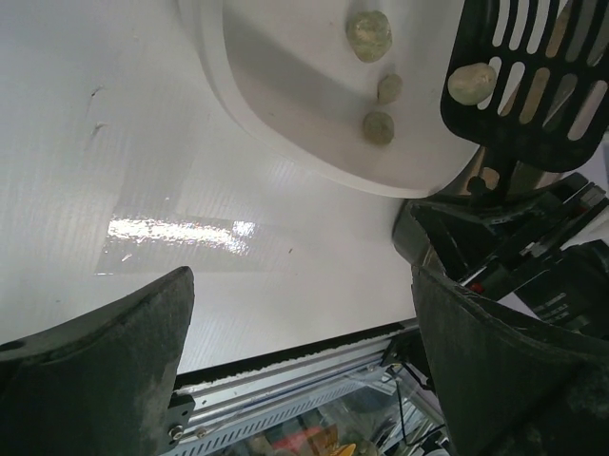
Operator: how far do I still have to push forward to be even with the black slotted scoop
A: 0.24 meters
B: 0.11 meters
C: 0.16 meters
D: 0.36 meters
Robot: B
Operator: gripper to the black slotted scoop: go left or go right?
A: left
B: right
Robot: B
